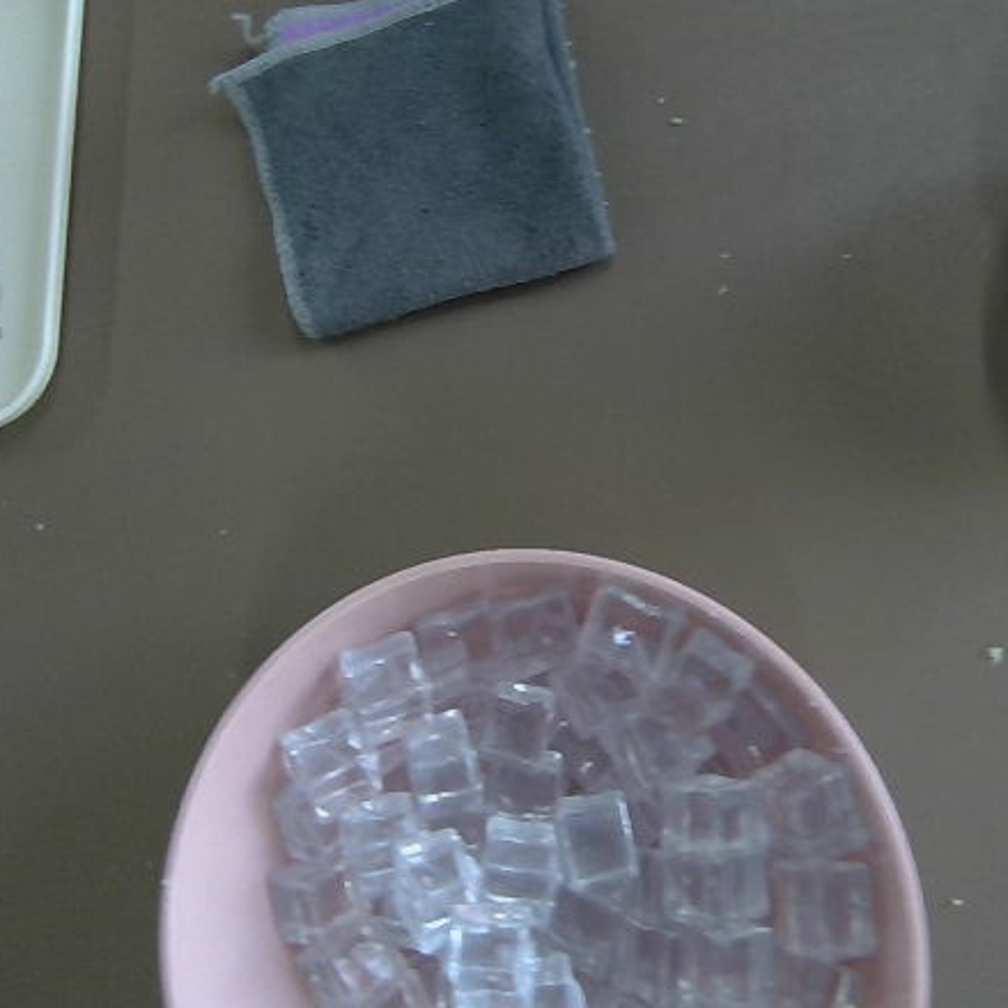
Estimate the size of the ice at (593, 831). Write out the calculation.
True size: about 2.8 cm
Opposite edges: (588, 796), (604, 891)
Size in the image = sqrt((604 - 588)^2 + (891 - 796)^2) = 96 px
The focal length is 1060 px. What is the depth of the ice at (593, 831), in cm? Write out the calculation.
Depth = focal length * true size / size in the image = 1060 * 2.8 / 96 = 30.9 cm
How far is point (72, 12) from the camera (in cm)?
43.3
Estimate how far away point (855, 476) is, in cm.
37.5
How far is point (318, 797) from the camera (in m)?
0.307
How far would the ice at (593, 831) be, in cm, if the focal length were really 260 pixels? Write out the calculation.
Depth = focal length * true size / size in the image = 260 * 2.8 / 96 = 7.6 cm
